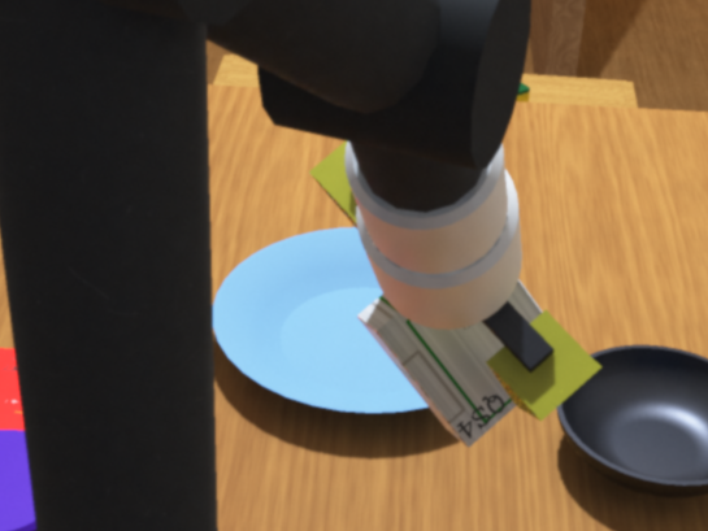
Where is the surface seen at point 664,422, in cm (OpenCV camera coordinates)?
(17.8, 9.0, 76.1)

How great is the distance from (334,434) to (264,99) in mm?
416

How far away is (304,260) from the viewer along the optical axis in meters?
0.866

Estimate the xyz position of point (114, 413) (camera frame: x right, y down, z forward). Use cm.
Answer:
(-4.9, 3.0, 27.3)

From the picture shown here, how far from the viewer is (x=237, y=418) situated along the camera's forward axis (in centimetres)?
76.1

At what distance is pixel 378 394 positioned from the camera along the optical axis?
0.775 metres

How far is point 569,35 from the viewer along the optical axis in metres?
2.661

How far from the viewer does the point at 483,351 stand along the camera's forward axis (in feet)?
2.065

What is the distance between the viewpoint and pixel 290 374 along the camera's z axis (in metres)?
0.783

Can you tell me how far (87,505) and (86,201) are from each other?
0.075m

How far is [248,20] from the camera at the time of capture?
0.270m

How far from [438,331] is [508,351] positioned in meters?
0.096

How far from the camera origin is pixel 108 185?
245 mm

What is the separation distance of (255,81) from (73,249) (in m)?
1.572

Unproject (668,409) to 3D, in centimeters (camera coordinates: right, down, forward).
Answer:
(18.2, 8.3, 76.9)

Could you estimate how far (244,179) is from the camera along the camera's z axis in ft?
3.211
